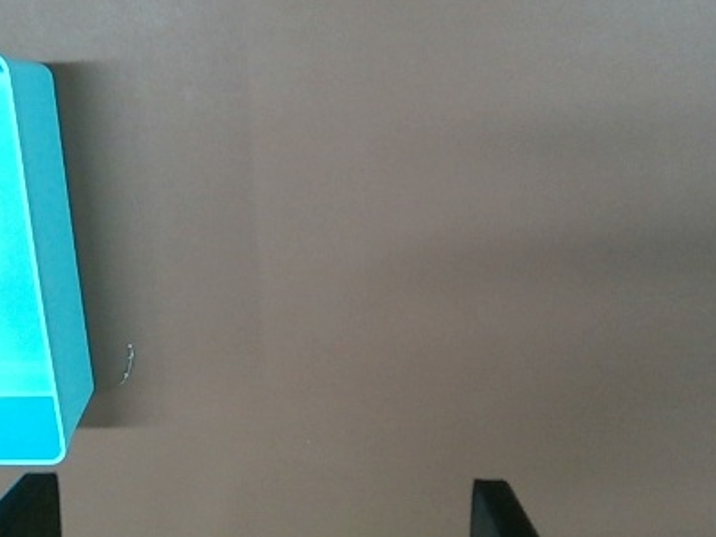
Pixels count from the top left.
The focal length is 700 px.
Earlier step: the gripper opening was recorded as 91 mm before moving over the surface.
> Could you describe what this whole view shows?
A bright turquoise, open container is partly visible at the left edge, resting on a plain brownish-grey surface and casting a shadow beside it. Two dark gripper tips poke in along the bottom edge. The rest of the surface is mostly bare, apart from a small, thin, pale curved mark or strand near the container.
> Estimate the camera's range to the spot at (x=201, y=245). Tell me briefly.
Somewhere near 60.2 centimeters.
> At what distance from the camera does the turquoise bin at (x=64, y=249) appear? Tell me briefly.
Somewhere near 57.1 centimeters.
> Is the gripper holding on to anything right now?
No, nothing is held
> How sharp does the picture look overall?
Slightly soft and grainy
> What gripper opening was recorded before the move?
91 mm
